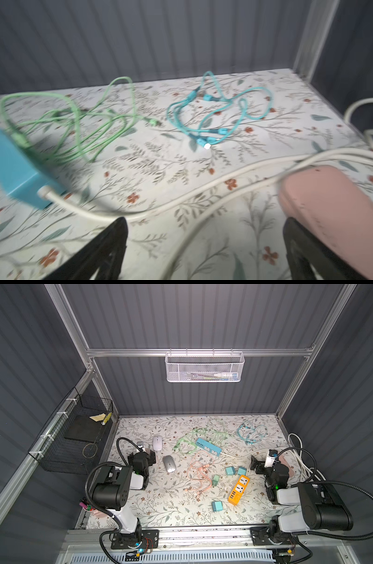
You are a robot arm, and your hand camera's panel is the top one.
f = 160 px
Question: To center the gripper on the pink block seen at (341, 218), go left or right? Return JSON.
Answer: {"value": "right"}

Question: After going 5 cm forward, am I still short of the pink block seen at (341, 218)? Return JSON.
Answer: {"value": false}

